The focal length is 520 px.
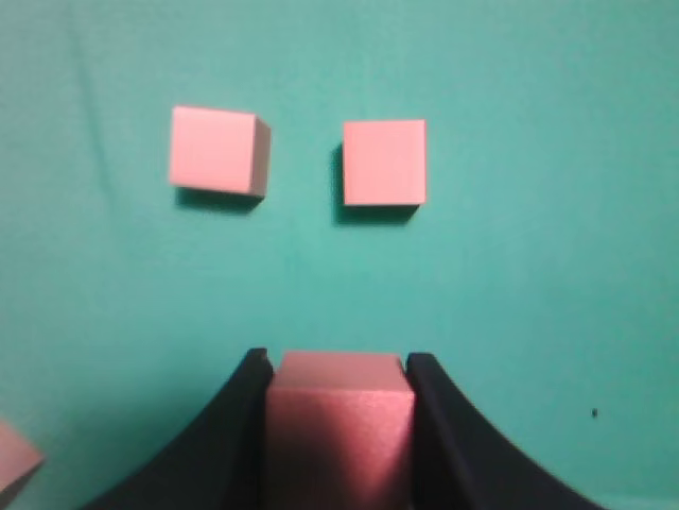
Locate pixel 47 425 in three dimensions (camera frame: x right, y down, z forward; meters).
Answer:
(-0.127, 0.082, 0.226)

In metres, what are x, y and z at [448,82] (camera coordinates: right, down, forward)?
(0.044, -0.064, 0.217)

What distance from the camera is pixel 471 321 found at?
0.730 ft

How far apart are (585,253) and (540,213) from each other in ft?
0.08

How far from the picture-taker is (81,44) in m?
0.23

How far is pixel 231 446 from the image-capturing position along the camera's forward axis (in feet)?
0.26

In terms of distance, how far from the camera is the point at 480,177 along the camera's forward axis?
0.721ft

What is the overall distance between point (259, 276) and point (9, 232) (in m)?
0.11

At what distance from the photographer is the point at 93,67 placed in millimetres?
226

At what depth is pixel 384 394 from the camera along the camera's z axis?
3.89 inches

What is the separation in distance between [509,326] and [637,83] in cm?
11.2

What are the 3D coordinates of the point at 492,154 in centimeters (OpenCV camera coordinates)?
(6.3, -3.4, 21.9)

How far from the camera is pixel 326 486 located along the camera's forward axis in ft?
0.33

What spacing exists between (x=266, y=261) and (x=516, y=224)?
10.6 centimetres

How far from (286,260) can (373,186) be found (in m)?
0.05

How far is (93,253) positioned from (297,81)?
111mm

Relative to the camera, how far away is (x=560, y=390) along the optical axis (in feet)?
0.73

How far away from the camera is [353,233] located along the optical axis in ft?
0.70
